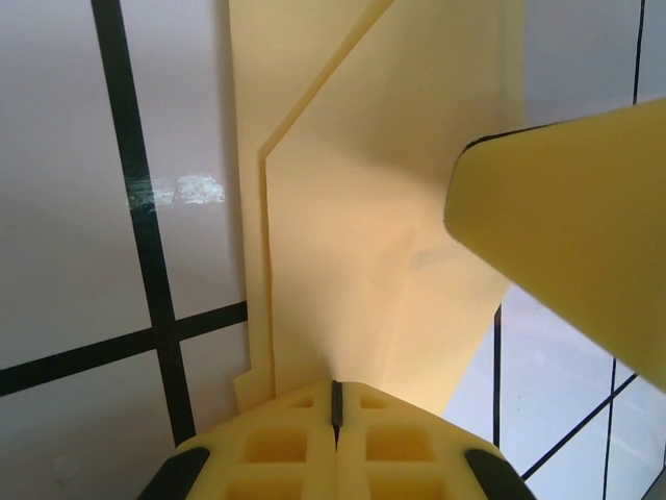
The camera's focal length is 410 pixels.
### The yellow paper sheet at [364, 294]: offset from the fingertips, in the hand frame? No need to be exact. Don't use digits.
Right one centimetre, up two centimetres and forward one centimetre.

